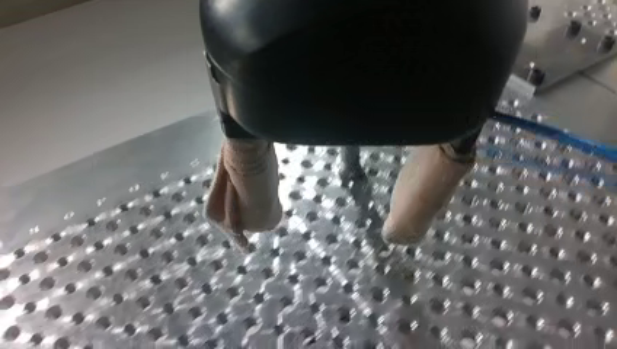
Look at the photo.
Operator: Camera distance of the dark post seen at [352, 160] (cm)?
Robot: 26.3 cm.
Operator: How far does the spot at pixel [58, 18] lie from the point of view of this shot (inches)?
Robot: 74.4 in or so.
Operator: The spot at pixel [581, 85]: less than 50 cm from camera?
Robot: yep
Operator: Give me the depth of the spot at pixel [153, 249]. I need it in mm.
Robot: 241 mm, roughly.
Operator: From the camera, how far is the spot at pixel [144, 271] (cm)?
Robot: 23.2 cm or so.
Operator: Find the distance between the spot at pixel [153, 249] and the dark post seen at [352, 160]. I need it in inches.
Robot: It comes to 4.8 in.
